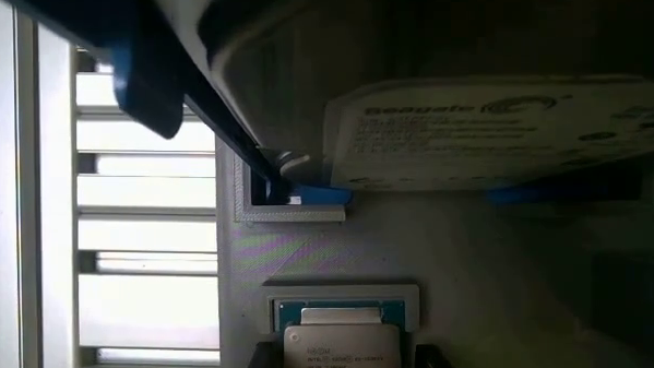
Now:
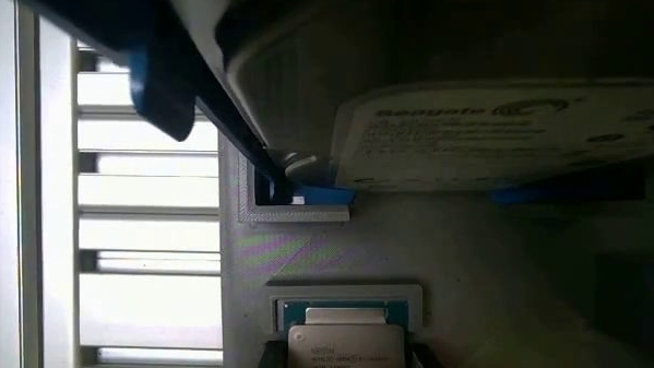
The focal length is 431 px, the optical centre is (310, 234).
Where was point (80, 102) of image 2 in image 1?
[79, 102]
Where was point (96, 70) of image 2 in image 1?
[95, 71]
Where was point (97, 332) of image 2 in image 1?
[97, 333]
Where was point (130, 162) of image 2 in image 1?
[128, 163]
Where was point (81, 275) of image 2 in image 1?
[80, 276]
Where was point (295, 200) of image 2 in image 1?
[292, 200]
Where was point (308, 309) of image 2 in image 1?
[304, 309]
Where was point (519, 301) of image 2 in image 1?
[516, 301]
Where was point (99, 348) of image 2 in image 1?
[99, 349]
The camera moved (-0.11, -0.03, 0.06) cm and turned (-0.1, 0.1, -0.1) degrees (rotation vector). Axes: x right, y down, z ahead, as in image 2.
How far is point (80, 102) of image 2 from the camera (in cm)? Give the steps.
Match in image 1: (79, 102)
Lens distortion: small
Corrected for the turn = (79, 102) rotated by (0.1, -0.1, 0.1) degrees = (78, 101)
Disparity in x = 78 − 80 = -2 px, too small to triangulate
Estimated depth ≈ 17.1 cm
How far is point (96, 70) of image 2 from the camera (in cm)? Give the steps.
Match in image 1: (95, 71)
Lens distortion: small
Corrected for the turn = (95, 71) rotated by (0.1, -0.1, 0.1) degrees = (94, 70)
Disparity in x = 94 − 96 = -2 px, too small to triangulate
Estimated depth ≈ 17.3 cm
